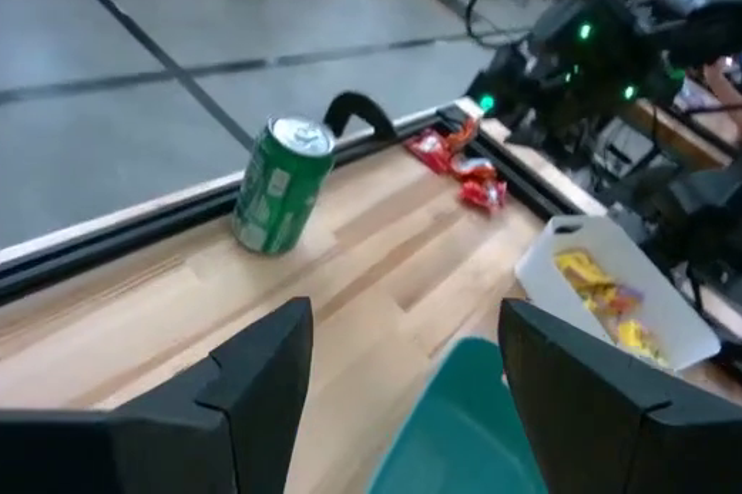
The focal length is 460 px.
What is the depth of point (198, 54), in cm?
223.5
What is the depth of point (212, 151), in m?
1.81
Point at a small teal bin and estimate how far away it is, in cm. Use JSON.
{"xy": [459, 452], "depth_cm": 37.1}
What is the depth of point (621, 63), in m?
0.44
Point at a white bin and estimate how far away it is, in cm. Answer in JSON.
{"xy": [687, 339], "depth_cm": 50.2}
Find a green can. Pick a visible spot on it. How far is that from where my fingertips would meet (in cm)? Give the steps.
Where the fingertips would meet: pixel (411, 322), depth ≈ 11.0 cm
Green can: pixel (291, 161), depth ≈ 35.2 cm
Forward = object depth - fingertip depth = 35.2 - 11.0 = 24.2 cm
Right of the fingertips ≈ -6.9 cm
Down from the fingertips ≈ -8.0 cm
Total distance = √(forward² + right² + down²) = √(24.2² + (-6.9)² + (-8.0)²) = 26.4 cm
